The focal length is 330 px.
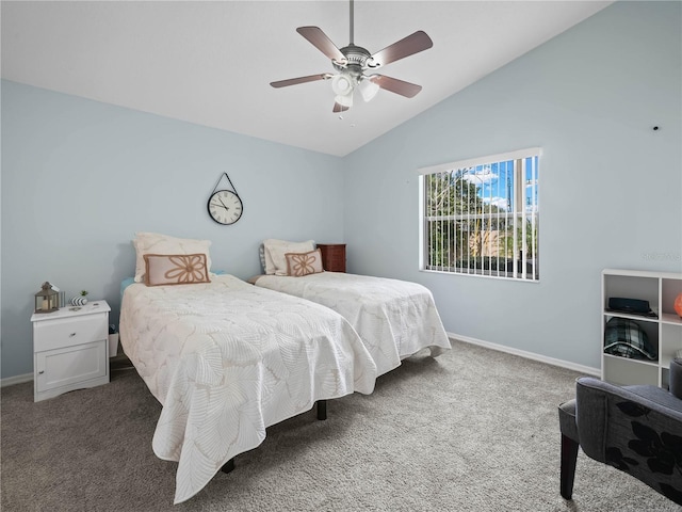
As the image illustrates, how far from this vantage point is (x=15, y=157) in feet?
8.68

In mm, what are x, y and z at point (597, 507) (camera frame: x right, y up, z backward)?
(1116, -1093, -1426)

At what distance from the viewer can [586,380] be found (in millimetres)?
1231

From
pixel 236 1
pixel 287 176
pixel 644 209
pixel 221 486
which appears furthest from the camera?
pixel 287 176

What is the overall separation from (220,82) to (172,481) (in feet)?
9.85

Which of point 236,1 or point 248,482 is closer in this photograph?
point 248,482

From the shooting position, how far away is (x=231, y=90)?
310 cm

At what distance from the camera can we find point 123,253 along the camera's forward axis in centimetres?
318

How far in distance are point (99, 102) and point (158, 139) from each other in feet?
1.75

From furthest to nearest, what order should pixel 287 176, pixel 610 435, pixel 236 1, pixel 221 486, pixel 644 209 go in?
pixel 287 176, pixel 644 209, pixel 236 1, pixel 221 486, pixel 610 435

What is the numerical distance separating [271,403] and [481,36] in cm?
328

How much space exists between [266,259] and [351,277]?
42.9 inches

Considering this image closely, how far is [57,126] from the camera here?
2.82 metres

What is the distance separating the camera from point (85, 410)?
7.37 ft

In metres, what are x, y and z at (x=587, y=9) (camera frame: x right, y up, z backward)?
(2.03, 2.03, -2.70)

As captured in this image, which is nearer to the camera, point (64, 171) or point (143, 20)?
point (143, 20)

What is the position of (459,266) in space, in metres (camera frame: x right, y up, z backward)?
(1.37, -0.12, -3.78)

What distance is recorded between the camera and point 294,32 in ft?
8.14

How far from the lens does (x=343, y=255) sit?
4.60m

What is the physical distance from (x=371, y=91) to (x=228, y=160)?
7.12 feet

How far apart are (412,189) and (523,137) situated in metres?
1.31

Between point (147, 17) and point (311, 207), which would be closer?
point (147, 17)

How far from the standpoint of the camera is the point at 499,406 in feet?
7.47
